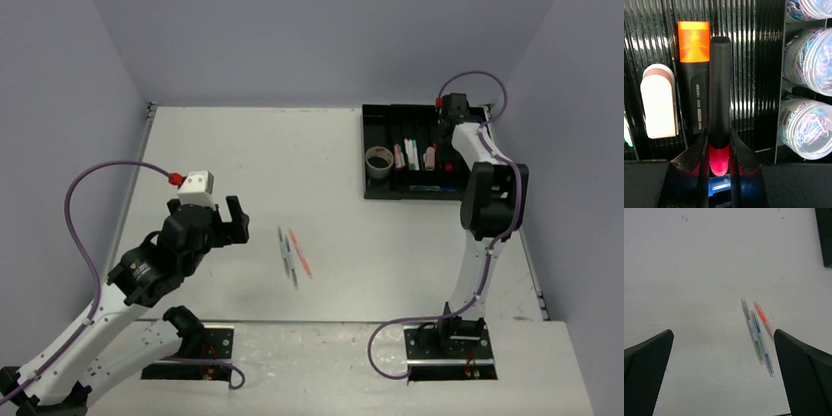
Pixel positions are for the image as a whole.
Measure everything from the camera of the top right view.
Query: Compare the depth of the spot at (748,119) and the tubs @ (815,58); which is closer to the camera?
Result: tubs @ (815,58)
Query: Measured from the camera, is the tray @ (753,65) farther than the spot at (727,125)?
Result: yes
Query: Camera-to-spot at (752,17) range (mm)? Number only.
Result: 163
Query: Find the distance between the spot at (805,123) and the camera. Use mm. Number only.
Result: 172
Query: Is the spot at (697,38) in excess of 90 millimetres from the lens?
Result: yes
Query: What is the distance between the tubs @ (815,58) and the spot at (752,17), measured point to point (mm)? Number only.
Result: 69
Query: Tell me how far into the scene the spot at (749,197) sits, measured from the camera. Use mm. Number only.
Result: 62
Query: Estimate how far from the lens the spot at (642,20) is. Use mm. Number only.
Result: 137
